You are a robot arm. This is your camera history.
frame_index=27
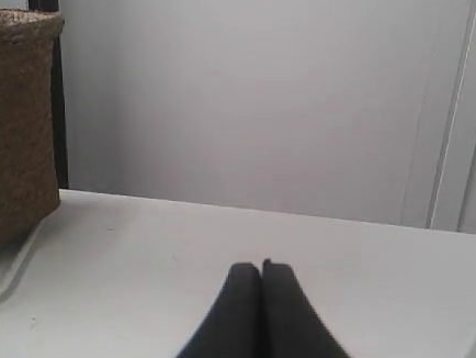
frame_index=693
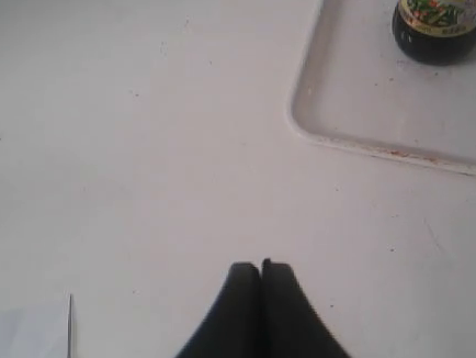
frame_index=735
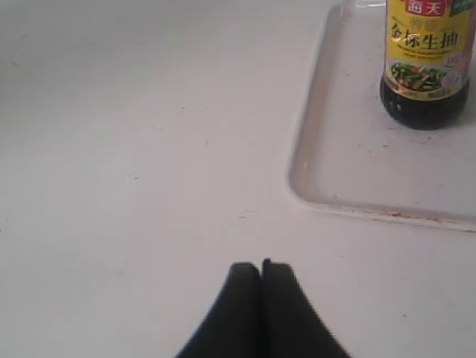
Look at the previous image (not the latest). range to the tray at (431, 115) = 0.39 metres
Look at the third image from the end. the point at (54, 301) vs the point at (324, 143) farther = The point at (324, 143)
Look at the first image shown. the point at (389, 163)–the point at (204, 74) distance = 0.43 metres
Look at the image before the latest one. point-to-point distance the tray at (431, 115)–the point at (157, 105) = 0.21 metres
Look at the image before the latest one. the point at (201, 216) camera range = 0.38 metres
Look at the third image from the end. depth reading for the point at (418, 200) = 1.16 metres
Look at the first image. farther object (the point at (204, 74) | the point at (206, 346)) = The point at (204, 74)
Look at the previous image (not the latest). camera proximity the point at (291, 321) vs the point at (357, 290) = The point at (291, 321)
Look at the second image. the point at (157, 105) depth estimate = 0.43 metres
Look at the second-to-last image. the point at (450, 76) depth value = 0.41 metres
